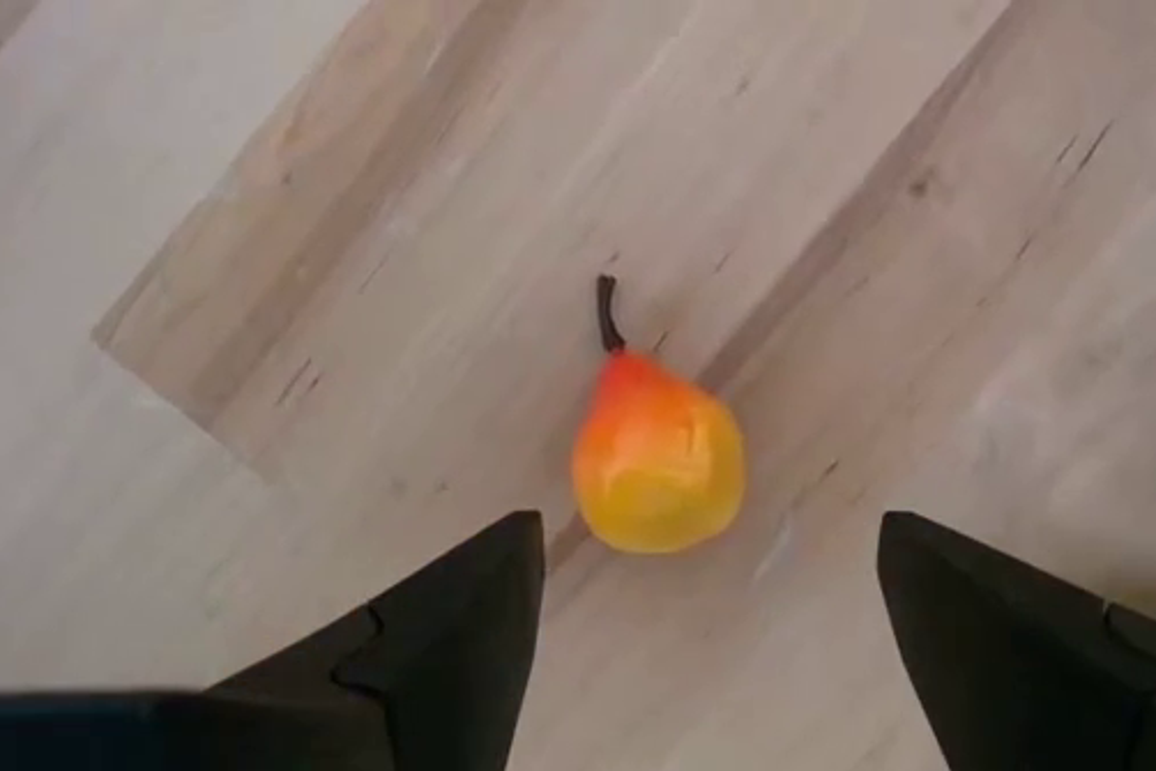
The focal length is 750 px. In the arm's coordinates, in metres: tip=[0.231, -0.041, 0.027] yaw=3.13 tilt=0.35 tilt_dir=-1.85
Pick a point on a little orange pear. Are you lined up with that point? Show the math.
Little orange pear: at (655, 456)
Where the gripper would land: (700, 534)
Error right in the image ≈ -0.007 m
Error up in the image ≈ 0.014 m
Image right, in the arm's axes = (cos(yaw), sin(yaw)) = (cos(3.13), sin(3.13)) = (-1.000, 0.012)
Image up, in the arm's axes = (-sin(yaw), cos(yaw)) = (-0.012, -1.000)
Move = error right · image right + error up · image up = -0.007 · (-1.000, 0.012) + 0.014 · (-0.012, -1.000) = (0.007, -0.014) m
New position = tip + move = (0.231, -0.041) + (0.007, -0.014) = (0.238, -0.055) m
Length of the move = √(0.007² + (-0.014)²) = 0.016 m
Lined up (within 0.02 m)? 0.016 < 0.02, so yes
